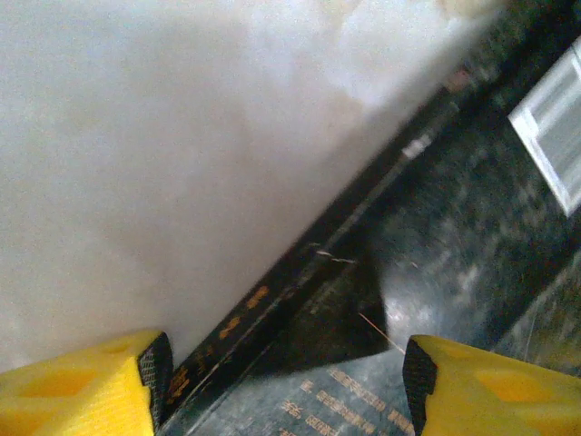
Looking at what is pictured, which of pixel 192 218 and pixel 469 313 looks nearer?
pixel 192 218

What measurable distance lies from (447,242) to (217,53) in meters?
0.081

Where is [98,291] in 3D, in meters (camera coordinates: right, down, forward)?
(-0.044, 0.017, 0.084)

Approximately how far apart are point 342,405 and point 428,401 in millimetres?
34

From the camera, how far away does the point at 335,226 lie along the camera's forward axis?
9.5cm

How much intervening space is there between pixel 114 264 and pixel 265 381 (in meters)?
0.050

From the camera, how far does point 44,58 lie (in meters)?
0.068

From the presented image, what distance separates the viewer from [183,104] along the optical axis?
0.256 ft

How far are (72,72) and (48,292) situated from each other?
0.048 m

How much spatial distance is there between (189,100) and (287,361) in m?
0.071

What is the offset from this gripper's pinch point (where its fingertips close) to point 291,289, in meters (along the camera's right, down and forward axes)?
(0.001, -0.016, 0.001)

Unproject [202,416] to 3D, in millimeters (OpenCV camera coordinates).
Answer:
(-22, 52, 94)

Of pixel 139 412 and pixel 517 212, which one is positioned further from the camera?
pixel 517 212

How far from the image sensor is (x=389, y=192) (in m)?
0.096

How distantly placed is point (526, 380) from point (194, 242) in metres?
0.077

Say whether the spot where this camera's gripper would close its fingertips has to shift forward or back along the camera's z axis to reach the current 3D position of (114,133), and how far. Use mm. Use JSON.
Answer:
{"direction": "back", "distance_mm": 18}

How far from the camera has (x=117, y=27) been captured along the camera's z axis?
70 mm

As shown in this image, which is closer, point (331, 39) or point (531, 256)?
point (331, 39)

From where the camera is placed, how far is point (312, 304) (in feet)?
0.316

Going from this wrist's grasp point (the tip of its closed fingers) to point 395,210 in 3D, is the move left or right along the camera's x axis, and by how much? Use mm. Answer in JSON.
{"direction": "right", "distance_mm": 29}

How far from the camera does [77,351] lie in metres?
0.078

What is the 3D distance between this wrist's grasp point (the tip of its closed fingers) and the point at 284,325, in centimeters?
0.7

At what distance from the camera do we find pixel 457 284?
0.357 feet

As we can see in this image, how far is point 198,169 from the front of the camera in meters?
0.083

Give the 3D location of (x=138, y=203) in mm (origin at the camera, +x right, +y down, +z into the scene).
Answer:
(-33, -4, 81)
